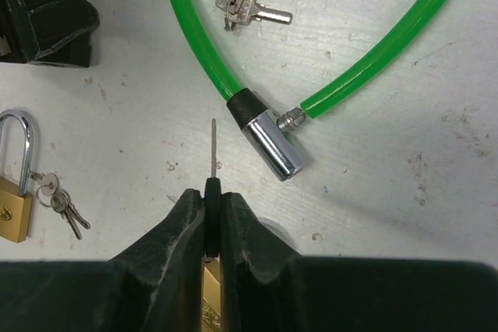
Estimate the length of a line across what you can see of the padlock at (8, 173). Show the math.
Actual span ~ 11.6 cm
Edges: (1, 236), (17, 109)
Apparent span = sqrt((17 - 1)**2 + (236 - 109)**2) = 128 px
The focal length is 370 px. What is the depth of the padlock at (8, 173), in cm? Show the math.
Depth = focal length * actual span / apparent span = 370 * 11.6 / 128 = 33.5 cm
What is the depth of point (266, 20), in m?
0.220
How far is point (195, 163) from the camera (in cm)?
25.4
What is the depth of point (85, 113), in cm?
28.7
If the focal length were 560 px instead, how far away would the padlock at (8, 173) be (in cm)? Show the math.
Depth = focal length * actual span / apparent span = 560 * 11.6 / 128 = 50.8 cm
